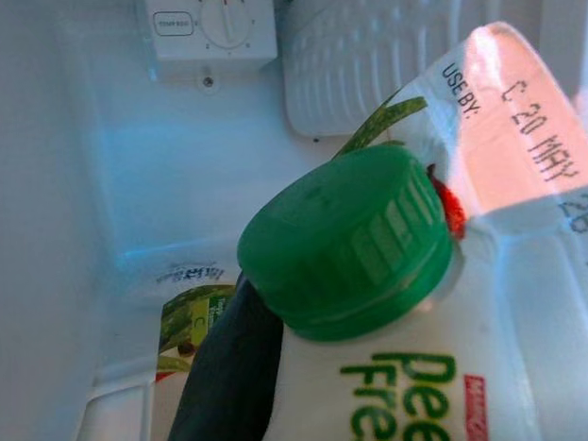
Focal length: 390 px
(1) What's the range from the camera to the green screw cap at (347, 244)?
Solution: 6 cm
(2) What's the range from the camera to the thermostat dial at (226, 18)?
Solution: 26 cm
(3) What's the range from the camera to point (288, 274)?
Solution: 7 cm
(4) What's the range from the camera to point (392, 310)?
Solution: 6 cm
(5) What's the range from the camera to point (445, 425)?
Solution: 5 cm
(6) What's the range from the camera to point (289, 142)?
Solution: 33 cm
